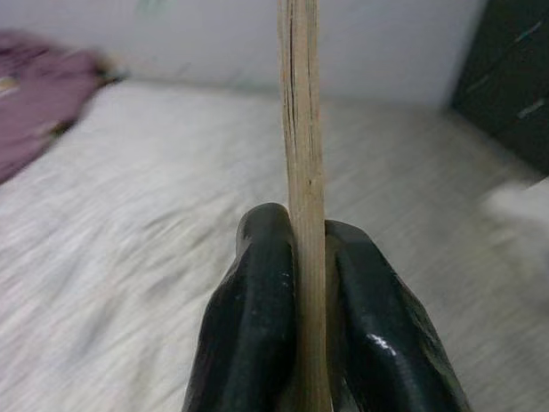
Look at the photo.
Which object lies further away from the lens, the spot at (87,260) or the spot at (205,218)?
the spot at (205,218)
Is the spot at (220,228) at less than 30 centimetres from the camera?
nope
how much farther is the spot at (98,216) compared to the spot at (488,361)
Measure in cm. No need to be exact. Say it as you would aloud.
eighteen centimetres
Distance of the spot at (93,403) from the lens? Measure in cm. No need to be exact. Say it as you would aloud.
forty centimetres
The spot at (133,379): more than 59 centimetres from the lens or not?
nope
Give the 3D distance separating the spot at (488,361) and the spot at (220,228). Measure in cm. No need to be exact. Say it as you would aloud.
forty-eight centimetres
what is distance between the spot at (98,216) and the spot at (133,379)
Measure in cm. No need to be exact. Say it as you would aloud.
thirty-five centimetres
